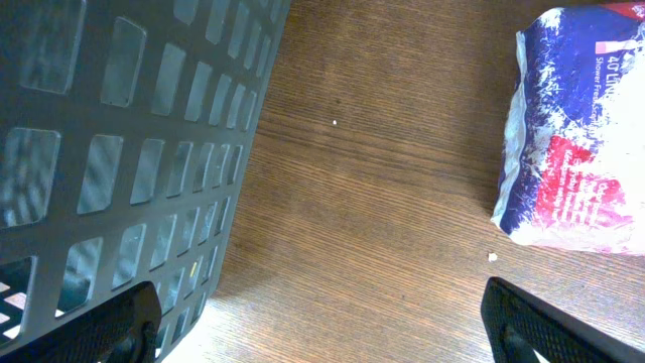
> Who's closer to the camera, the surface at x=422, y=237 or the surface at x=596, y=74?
surface at x=596, y=74
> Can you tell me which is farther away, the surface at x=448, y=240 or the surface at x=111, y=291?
surface at x=448, y=240
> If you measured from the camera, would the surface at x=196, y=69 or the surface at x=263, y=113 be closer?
surface at x=196, y=69
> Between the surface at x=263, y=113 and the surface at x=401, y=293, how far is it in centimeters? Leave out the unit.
18
